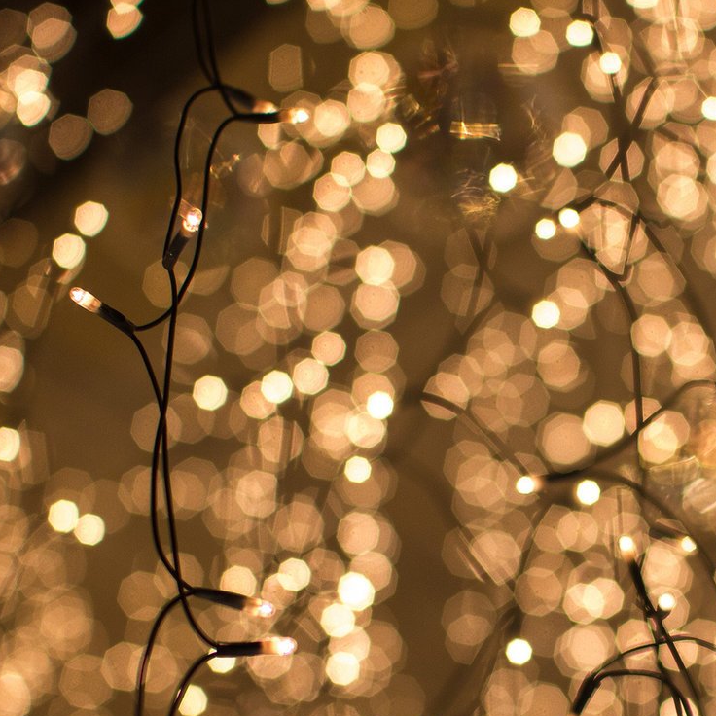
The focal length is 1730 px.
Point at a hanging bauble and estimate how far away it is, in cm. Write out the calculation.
Pixel: (468, 131)
Edges: (429, 42), (500, 206)
Apparent size = √((500 − 429)² + (206 − 42)²) = 179 px
Actual size ≈ 8.0 cm
Distance = focal length × actual size ÷ apparent size = 1730 × 8.0 ÷ 179 = 77.3 cm
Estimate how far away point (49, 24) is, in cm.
106.3
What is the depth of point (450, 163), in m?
0.783
